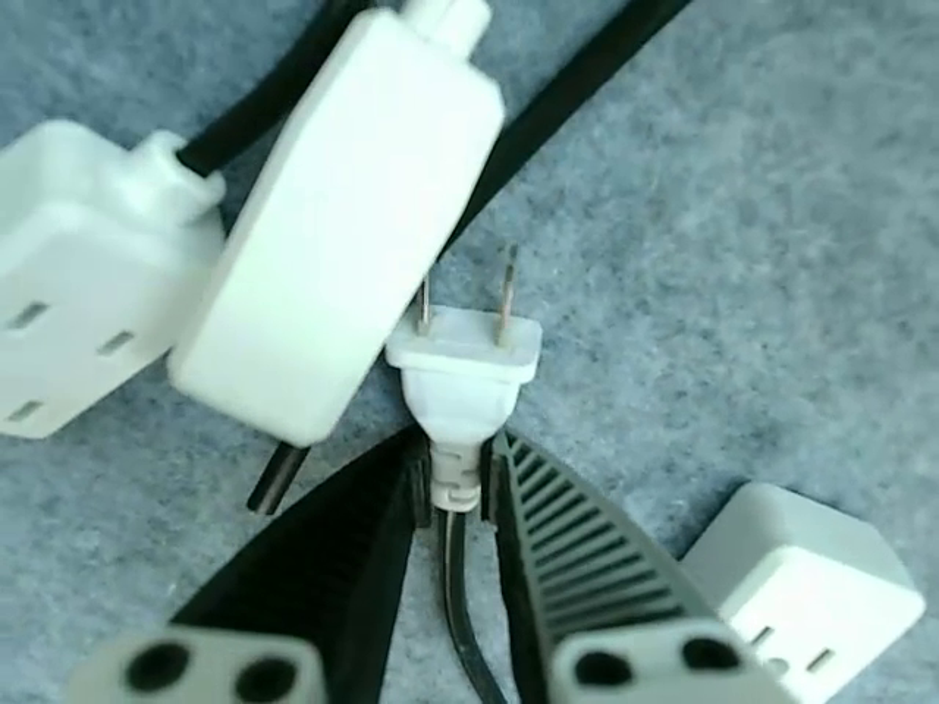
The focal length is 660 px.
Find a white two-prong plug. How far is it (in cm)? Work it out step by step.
Position in the image: (464, 363)
Opposite edges: (411, 411), (534, 372)
Size in the image = sqrt((534 - 411)^2 + (411 - 372)^2) = 129 px
Real size: about 2.1 cm
Distance = focal length * real size / size in the image = 660 * 2.1 / 129 = 10.7 cm
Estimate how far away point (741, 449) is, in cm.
11.4
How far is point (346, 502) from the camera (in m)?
0.10
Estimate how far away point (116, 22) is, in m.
0.09
